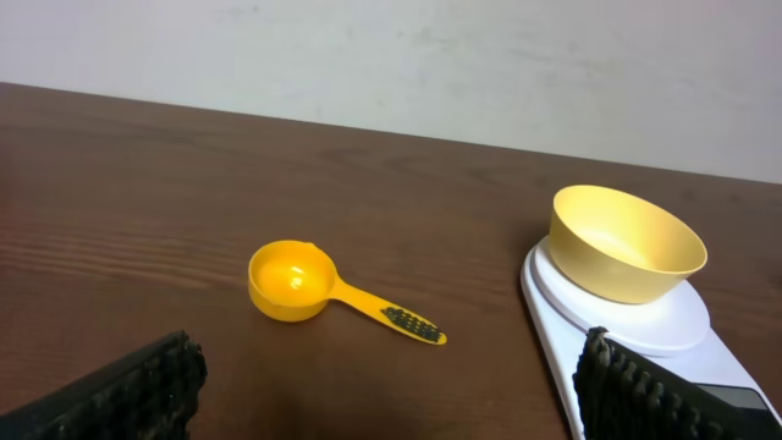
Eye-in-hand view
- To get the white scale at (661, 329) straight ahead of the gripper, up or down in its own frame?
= down
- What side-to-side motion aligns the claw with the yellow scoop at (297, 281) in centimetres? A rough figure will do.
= left by 7
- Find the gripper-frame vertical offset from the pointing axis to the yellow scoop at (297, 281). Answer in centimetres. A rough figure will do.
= down by 11
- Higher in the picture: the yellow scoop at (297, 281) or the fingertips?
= the yellow scoop at (297, 281)
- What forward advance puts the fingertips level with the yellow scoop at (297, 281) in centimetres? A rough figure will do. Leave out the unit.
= 19
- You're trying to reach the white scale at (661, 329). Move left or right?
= right
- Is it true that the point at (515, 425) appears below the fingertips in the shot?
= yes
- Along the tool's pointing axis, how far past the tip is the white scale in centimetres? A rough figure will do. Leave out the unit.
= 16
